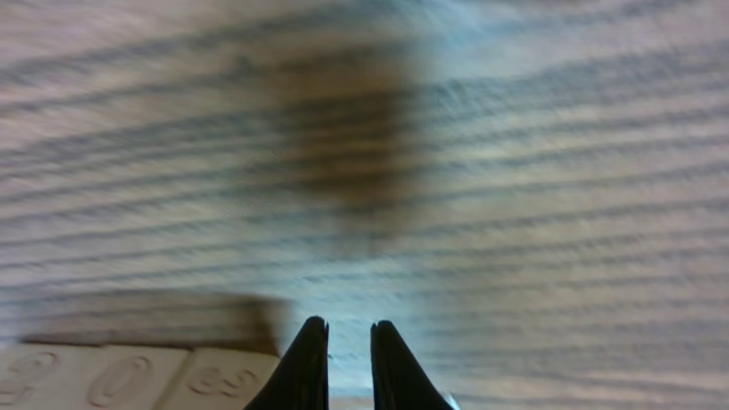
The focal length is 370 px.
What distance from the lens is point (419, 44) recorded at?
0.314ft

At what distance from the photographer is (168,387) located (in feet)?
0.355

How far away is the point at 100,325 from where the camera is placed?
12.4 centimetres

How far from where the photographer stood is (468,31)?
9.5cm

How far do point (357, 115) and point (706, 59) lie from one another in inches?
3.64

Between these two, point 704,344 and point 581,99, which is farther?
point 704,344

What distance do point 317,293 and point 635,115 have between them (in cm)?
10.5

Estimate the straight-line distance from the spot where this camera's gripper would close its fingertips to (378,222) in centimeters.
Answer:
3.4

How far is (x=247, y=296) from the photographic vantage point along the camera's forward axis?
119 mm

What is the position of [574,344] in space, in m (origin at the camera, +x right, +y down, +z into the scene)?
(0.072, 0.048, 0.124)

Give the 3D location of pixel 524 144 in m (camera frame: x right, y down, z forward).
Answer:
(0.046, -0.017, 0.103)

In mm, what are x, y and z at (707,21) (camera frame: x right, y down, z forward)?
(88, -46, 93)

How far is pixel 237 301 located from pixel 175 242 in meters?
0.027

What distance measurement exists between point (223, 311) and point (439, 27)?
0.107 meters

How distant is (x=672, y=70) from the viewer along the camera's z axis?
0.317 ft

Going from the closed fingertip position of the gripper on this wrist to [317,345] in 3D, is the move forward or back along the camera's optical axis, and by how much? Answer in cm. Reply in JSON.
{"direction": "back", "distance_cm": 2.0}

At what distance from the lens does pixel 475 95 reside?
99mm

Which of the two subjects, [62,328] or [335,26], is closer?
[335,26]

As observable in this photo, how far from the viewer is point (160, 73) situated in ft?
0.323

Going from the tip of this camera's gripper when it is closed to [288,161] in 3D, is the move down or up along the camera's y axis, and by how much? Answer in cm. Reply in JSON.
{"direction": "up", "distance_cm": 4.7}

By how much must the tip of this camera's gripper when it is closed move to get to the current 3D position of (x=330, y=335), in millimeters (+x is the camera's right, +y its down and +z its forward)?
(-10, 9, 29)

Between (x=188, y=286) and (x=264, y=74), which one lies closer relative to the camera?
(x=264, y=74)

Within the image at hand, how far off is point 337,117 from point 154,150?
0.054 m

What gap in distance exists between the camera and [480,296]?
0.118m

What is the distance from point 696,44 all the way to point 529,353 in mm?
101
